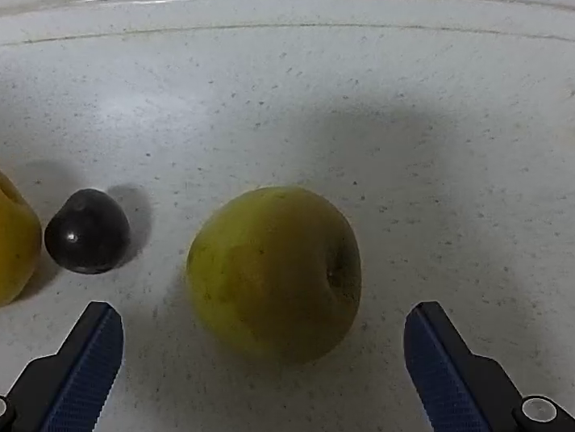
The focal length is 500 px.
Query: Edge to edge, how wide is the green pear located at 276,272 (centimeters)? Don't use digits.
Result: five centimetres
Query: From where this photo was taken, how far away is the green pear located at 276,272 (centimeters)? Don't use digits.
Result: twelve centimetres
